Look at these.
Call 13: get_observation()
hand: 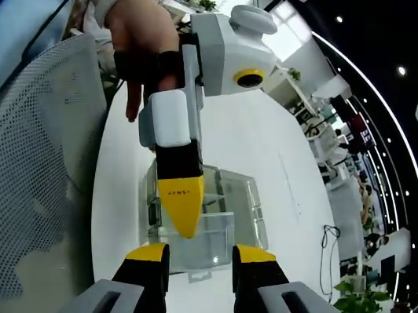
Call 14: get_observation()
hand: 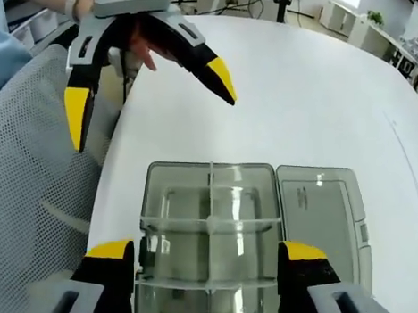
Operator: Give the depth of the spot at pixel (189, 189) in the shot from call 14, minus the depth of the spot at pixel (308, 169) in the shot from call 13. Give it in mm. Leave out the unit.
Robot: -584
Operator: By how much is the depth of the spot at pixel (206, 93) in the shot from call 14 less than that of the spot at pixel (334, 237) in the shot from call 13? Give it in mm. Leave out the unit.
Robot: 397
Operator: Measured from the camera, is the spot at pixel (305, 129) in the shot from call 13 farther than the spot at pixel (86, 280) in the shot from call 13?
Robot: yes
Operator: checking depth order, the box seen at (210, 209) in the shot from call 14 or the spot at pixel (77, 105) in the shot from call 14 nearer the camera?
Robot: spot at pixel (77, 105) in the shot from call 14
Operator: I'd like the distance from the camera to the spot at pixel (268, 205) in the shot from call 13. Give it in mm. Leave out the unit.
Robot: 402
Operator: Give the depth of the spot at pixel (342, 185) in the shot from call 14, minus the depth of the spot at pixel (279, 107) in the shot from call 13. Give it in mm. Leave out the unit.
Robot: -804
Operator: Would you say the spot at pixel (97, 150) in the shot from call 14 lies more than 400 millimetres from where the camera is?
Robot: no
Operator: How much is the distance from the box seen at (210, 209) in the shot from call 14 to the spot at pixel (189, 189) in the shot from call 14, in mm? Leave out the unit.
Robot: 33
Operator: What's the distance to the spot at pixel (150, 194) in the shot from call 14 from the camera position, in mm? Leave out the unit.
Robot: 156
